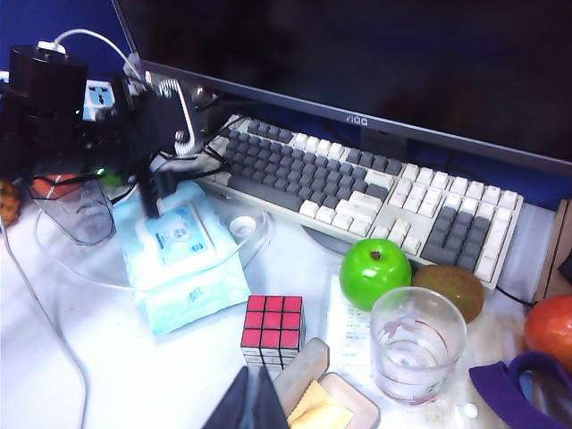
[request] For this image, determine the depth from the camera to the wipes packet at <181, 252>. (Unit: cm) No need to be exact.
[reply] I'd say 49cm.
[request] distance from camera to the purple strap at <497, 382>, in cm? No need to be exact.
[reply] It's roughly 35cm from the lens.
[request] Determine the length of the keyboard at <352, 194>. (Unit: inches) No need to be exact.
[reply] I make the keyboard at <352, 194> about 17in.
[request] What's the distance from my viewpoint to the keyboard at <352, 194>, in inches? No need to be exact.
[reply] The depth is 21in.
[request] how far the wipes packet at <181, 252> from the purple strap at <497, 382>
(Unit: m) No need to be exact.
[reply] Close to 0.35m.
